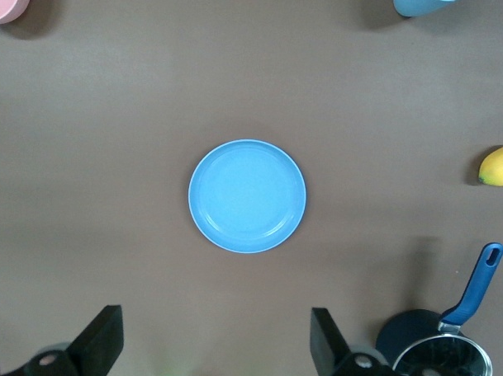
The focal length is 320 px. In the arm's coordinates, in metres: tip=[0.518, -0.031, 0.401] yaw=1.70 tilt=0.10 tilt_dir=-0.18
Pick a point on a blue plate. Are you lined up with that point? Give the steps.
Blue plate: pixel (247, 187)
Where the gripper would land: (239, 184)
Error right in the image ≈ 0.014 m
Error up in the image ≈ -0.006 m
Image right, in the arm's axes = (cos(yaw), sin(yaw)) = (cos(1.70), sin(1.70)) = (-0.129, 0.992)
Image up, in the arm's axes = (-sin(yaw), cos(yaw)) = (-0.992, -0.129)
Move = error right * image right + error up * image up = 0.014 * (-0.129, 0.992) + (-0.006) * (-0.992, -0.129) = (0.004, 0.015) m
New position = tip + move = (0.518, -0.031) + (0.004, 0.015) = (0.522, -0.016) m
Distance to move = sqrt(0.004^2 + 0.015^2) = 0.016 m
Lined up (within 0.02 m)? 0.016 < 0.02, so yes
